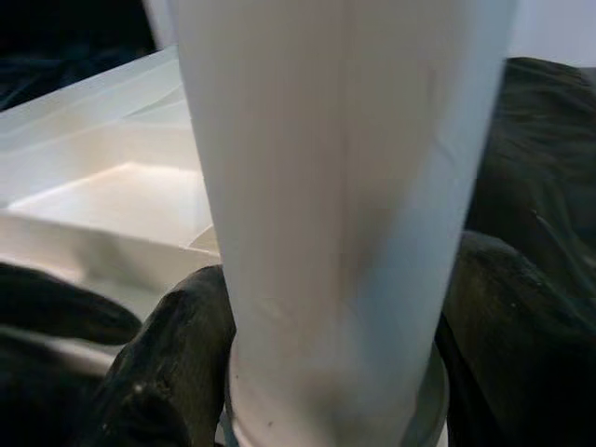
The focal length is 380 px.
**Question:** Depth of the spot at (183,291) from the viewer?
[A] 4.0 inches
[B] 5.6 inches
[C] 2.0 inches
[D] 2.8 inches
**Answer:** [D] 2.8 inches

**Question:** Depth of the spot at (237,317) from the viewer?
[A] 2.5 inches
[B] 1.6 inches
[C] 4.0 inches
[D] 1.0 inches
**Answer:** [A] 2.5 inches

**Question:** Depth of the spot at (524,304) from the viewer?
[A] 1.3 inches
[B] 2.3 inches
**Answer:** [B] 2.3 inches

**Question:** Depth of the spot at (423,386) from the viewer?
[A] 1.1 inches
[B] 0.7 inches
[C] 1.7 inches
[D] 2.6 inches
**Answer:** [D] 2.6 inches

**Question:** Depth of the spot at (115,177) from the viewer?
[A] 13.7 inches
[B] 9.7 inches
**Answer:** [A] 13.7 inches

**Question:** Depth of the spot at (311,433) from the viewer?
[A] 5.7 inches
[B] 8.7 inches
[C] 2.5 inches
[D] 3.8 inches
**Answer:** [C] 2.5 inches

